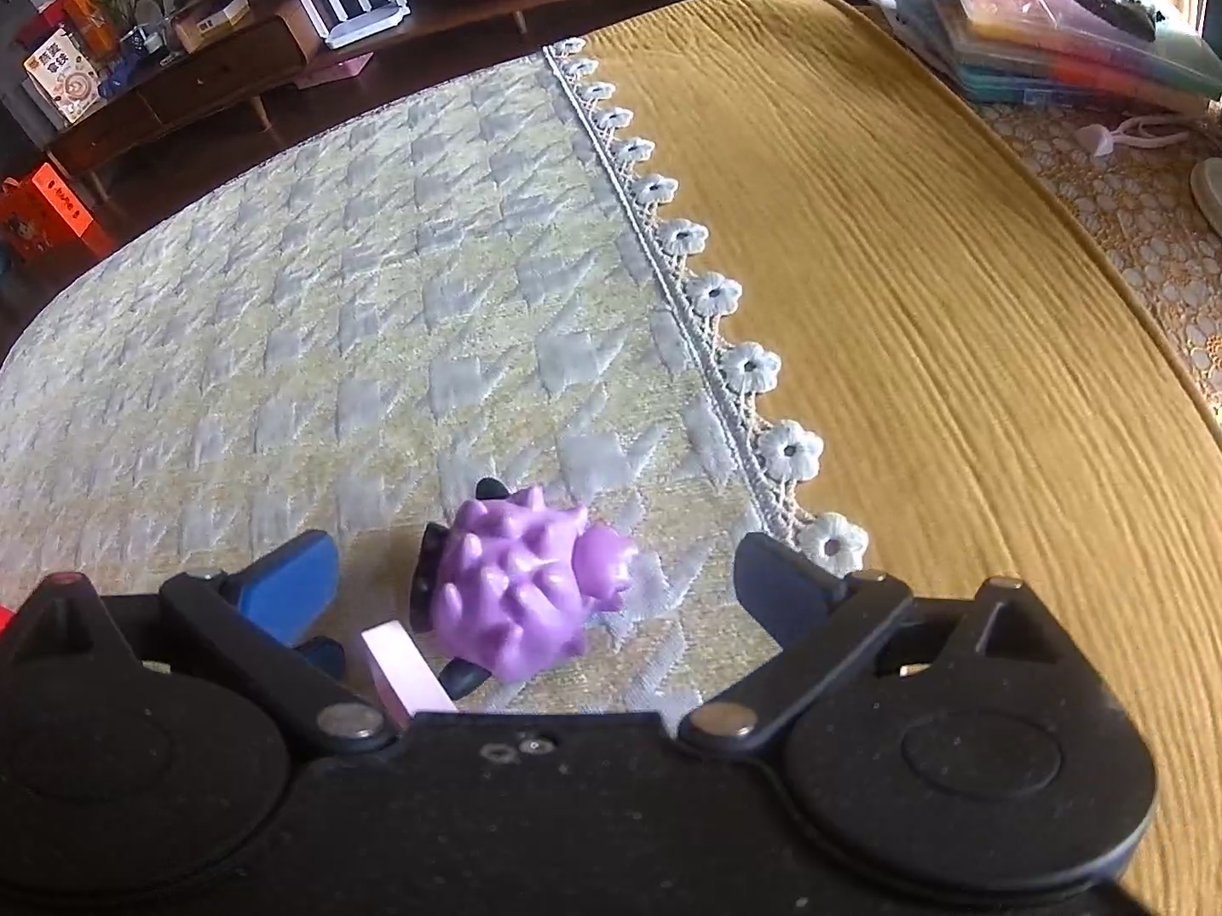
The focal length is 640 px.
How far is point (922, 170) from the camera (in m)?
0.236
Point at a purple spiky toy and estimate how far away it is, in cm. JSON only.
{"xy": [521, 575], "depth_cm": 14.8}
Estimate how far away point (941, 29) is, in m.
0.271
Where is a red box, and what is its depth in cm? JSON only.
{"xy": [38, 210], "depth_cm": 167.9}
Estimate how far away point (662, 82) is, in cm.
32.4
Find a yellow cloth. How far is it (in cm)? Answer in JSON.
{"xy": [1004, 417], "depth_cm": 16.9}
